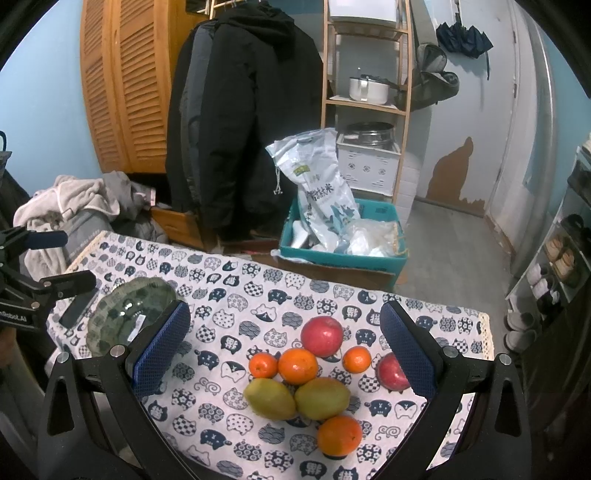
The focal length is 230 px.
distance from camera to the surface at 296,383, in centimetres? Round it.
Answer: 30 centimetres
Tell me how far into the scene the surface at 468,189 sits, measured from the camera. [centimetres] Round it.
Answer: 127 centimetres
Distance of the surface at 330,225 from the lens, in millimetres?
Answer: 656 millimetres
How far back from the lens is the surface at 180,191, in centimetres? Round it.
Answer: 76 centimetres
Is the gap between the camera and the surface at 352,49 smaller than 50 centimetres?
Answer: nope
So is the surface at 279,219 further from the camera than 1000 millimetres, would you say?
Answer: nope
